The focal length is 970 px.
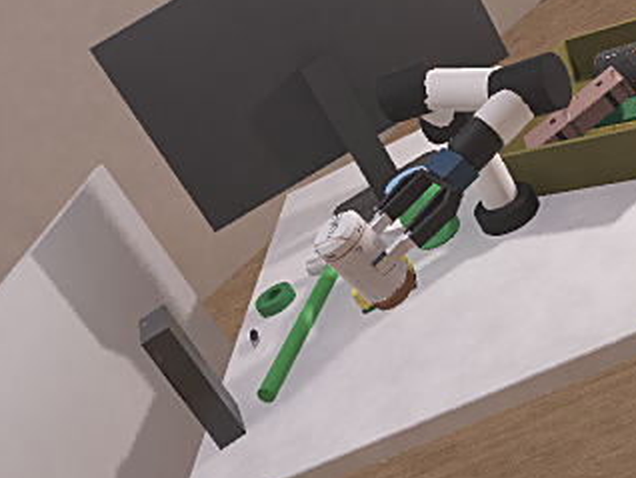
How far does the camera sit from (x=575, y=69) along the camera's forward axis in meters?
1.666

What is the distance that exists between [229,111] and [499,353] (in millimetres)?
689

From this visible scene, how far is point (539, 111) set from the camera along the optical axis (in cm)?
110.0

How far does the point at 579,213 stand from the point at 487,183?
13.2 centimetres

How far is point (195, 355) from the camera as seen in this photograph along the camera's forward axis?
1273 mm

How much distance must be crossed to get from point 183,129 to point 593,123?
655mm

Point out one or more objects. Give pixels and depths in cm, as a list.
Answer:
- hammer (301,329): 139.5 cm
- monitor (301,51): 157.7 cm
- box (191,377): 123.9 cm

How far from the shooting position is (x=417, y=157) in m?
1.787

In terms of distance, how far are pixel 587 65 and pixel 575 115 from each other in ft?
1.082

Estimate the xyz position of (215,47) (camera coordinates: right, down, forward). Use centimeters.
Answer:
(-16.4, -30.6, 155.9)

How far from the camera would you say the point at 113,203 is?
2.009 metres

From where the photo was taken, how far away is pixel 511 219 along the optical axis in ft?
4.347

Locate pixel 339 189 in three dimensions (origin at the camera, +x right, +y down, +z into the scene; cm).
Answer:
(4.0, -9.6, 186.8)

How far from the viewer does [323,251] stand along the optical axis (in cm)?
108.6

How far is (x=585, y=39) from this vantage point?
1.628 metres
